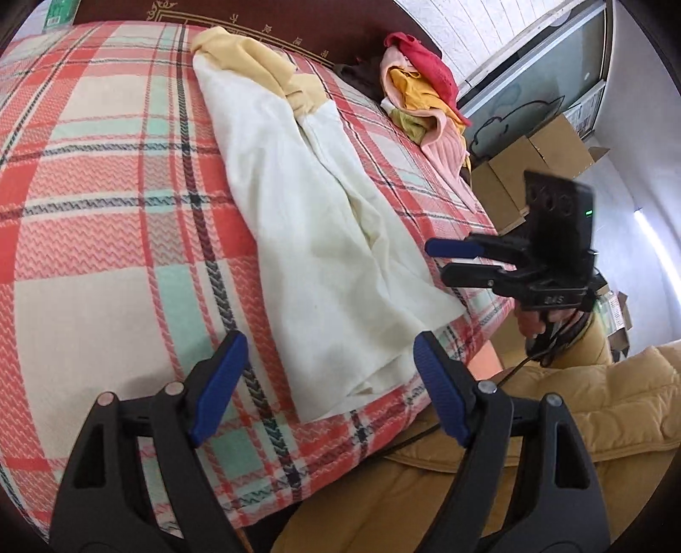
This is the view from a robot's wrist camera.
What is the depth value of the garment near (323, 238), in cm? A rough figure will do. 17 cm
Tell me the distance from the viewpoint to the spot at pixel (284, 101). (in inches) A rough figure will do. 8 in
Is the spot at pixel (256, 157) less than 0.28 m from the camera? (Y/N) Y
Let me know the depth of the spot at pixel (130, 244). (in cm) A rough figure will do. 10 cm
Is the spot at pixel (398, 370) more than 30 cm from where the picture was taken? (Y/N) N
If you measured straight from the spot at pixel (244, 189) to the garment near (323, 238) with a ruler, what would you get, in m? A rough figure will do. 0.06 m
